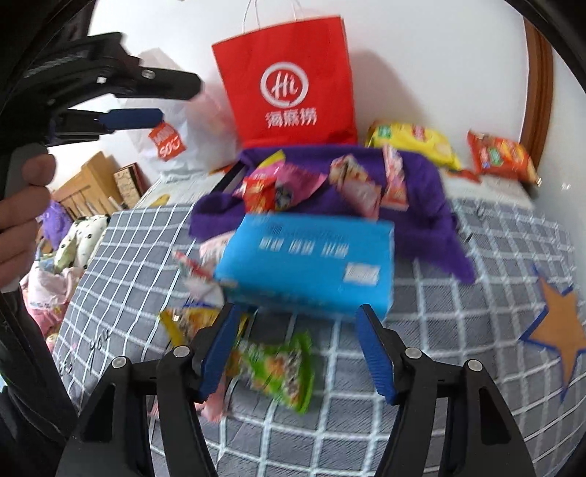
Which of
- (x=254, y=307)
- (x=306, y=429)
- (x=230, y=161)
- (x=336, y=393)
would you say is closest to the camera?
(x=306, y=429)

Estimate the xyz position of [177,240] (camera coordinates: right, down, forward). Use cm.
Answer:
(-18.8, -1.5, 31.9)

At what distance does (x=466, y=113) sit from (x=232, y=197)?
0.538 meters

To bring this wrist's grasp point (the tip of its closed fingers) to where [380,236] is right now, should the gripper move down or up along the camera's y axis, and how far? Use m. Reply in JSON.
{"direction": "up", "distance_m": 0.048}

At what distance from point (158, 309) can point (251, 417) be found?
17.8 cm

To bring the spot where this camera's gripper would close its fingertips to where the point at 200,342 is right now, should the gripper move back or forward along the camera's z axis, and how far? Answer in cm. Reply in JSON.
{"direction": "back", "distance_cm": 4.9}

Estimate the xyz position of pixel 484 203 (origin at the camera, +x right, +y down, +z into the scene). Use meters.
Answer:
(0.288, -0.071, 0.254)

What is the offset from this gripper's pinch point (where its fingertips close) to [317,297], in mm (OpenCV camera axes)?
(14, -1, 37)

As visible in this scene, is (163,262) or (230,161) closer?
(163,262)

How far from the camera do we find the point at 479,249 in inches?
8.39

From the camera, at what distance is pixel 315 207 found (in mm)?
305

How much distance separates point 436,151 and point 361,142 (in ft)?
0.556

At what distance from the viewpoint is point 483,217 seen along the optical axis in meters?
0.242

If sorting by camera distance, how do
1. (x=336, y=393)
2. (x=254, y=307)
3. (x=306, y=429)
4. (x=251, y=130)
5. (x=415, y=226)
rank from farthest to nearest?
(x=251, y=130), (x=415, y=226), (x=254, y=307), (x=336, y=393), (x=306, y=429)

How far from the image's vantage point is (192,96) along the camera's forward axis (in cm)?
9.9

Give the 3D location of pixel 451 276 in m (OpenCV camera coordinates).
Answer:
(0.169, 0.029, 0.206)

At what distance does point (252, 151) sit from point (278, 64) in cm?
17.9

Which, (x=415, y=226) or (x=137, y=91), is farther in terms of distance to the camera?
(x=415, y=226)

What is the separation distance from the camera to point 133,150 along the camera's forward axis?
631mm

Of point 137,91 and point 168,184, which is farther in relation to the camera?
point 168,184

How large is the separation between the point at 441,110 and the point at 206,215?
0.522 m

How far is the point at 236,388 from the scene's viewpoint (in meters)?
0.168

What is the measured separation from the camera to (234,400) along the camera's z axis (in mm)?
160

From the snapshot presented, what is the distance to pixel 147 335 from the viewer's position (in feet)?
0.705

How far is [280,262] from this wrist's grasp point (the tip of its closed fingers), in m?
0.065

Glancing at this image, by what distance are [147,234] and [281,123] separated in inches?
12.54

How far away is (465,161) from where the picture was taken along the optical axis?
0.357 meters
